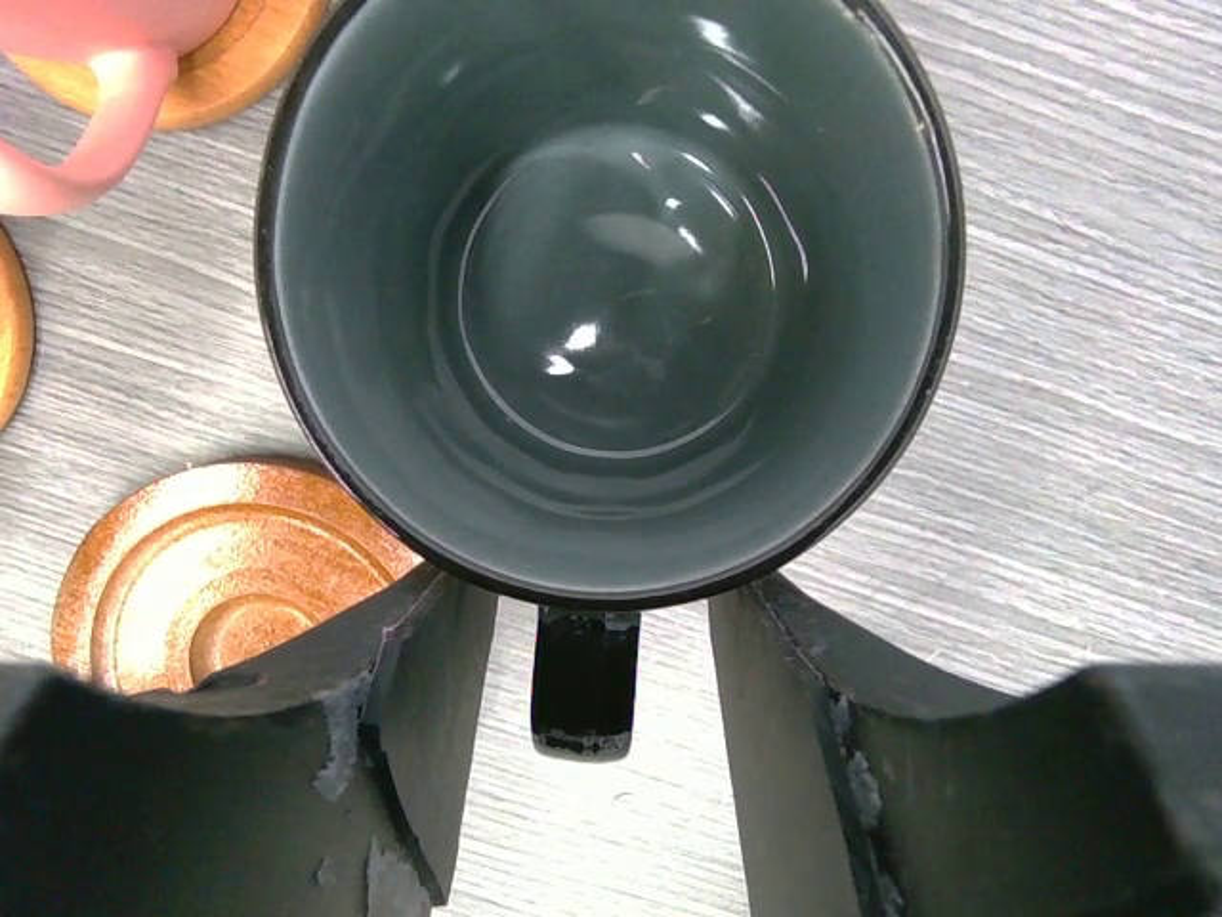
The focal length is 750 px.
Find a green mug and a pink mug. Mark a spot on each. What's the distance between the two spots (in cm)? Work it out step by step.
Green mug: at (608, 268), depth ≈ 13.0 cm
Pink mug: at (134, 42), depth ≈ 14.9 cm
Gap across the image ≈ 10.8 cm
Depth gap = 14.9 − 13.0 = 1.9 cm
Total distance = √(gap across the image² + depth gap²) = √(10.8² + 1.9²) = 11.0 cm
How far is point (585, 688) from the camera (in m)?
0.124
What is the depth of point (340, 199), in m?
0.103
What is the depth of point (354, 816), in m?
0.069
